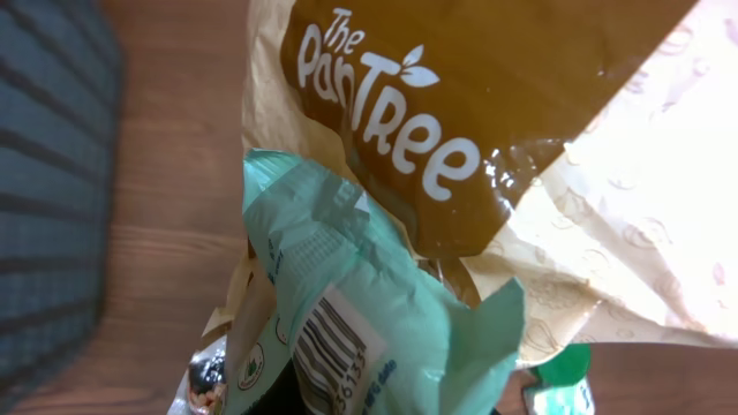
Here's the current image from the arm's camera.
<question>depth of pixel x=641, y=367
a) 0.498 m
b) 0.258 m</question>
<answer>a)</answer>
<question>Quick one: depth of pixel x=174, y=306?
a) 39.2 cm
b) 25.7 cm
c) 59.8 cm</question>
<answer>a)</answer>
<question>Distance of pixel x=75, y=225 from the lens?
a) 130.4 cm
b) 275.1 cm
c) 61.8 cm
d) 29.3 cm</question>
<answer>d)</answer>
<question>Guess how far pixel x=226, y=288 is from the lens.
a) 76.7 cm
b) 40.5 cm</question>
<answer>b)</answer>
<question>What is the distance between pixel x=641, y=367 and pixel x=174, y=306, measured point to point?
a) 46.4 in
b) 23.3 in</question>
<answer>b)</answer>
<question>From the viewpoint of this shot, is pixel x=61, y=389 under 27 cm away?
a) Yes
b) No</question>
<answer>b)</answer>
